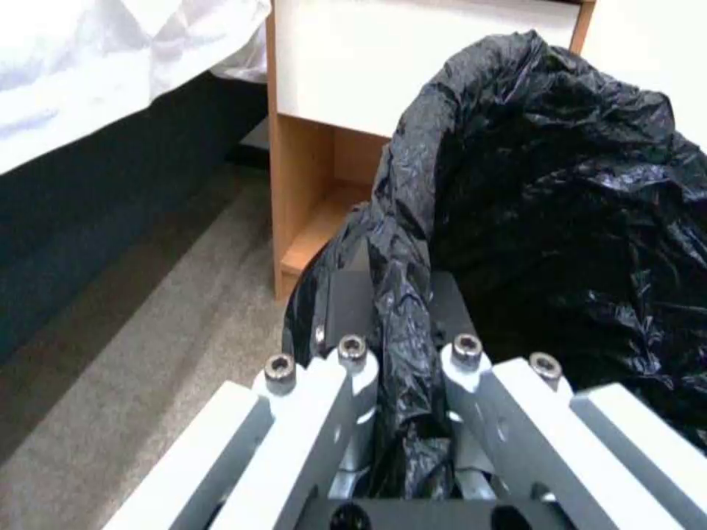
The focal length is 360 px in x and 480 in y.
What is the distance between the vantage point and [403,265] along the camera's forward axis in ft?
0.35

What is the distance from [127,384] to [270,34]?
0.44 metres

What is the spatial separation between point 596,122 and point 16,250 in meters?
0.44

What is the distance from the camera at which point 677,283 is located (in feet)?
0.60

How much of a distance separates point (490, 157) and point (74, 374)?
64.7cm

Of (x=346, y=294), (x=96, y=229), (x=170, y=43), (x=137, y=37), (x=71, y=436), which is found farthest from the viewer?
(x=71, y=436)

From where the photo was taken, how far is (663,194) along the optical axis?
17.5cm

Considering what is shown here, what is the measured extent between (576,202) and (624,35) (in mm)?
749

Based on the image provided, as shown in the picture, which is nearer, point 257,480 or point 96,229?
point 257,480

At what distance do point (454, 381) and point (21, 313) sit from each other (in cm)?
41.1

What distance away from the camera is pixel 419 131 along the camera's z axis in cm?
13.0

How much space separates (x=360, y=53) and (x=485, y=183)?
0.34 m

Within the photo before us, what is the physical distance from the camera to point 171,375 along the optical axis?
1.847ft

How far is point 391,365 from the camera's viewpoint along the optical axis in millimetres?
94

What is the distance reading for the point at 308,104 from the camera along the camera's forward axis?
51.0 centimetres

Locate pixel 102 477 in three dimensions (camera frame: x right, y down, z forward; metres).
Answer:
(-0.321, 0.204, 0.455)

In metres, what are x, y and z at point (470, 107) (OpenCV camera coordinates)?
(0.049, -0.050, 0.150)

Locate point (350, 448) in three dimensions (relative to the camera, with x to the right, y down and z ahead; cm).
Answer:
(-0.1, 3.6, 9.3)

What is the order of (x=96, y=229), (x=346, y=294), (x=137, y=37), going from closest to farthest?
1. (x=346, y=294)
2. (x=137, y=37)
3. (x=96, y=229)

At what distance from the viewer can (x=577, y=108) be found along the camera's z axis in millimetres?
164

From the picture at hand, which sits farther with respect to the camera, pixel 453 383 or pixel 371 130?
pixel 371 130

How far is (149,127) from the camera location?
1.437ft

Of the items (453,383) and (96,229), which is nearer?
(453,383)
